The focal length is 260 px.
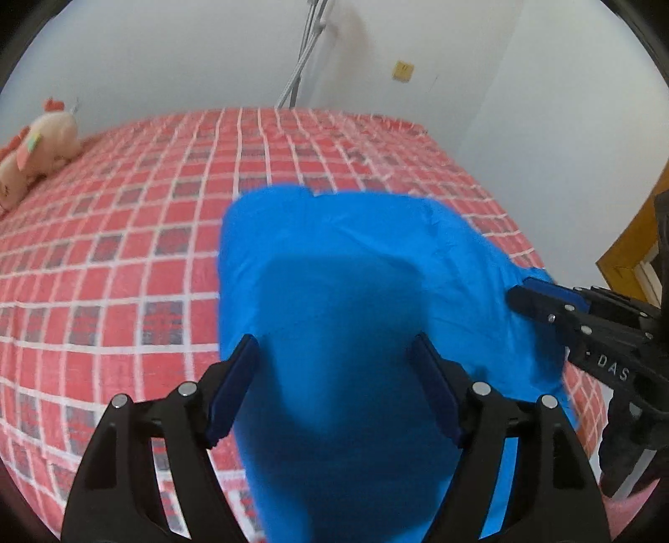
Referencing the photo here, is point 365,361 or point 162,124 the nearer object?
point 365,361

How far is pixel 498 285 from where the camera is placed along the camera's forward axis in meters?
0.16

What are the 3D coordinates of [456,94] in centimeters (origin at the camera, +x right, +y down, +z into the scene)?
(62.6, -92.8, 97.0)

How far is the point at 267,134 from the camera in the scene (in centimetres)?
45.1

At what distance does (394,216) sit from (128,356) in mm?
255

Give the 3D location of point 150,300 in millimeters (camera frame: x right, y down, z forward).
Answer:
(-172, 25, 194)

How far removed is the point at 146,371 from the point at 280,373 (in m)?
0.13

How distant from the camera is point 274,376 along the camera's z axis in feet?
0.40

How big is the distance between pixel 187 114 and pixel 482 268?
717 mm

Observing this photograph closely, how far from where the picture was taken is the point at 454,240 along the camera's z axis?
0.18 m

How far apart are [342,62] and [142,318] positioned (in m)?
1.11

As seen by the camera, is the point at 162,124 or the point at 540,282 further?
the point at 162,124

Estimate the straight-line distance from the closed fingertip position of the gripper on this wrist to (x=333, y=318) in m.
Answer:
0.01

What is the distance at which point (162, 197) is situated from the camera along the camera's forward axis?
11.06 inches

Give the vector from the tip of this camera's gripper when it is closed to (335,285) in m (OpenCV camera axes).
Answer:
(0.001, -0.028, 0.023)

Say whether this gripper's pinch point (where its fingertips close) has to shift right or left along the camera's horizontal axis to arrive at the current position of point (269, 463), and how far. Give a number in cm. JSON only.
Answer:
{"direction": "left", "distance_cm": 3.1}

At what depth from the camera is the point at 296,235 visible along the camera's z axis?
0.18 meters

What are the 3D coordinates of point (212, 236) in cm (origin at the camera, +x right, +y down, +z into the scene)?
(-13.4, -4.2, 25.9)

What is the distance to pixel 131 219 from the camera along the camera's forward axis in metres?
0.25

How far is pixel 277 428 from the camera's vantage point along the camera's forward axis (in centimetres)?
10.4

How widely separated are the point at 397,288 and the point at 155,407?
0.14 m

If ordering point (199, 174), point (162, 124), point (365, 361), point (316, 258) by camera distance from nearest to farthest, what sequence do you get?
point (365, 361)
point (316, 258)
point (199, 174)
point (162, 124)

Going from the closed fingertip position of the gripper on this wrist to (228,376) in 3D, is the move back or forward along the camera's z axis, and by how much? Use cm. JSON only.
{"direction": "back", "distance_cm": 4.8}

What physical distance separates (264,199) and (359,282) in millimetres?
125

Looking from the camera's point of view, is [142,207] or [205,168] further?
[205,168]

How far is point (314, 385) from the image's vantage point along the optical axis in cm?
11.9

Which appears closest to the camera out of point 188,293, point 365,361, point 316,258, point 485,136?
point 365,361
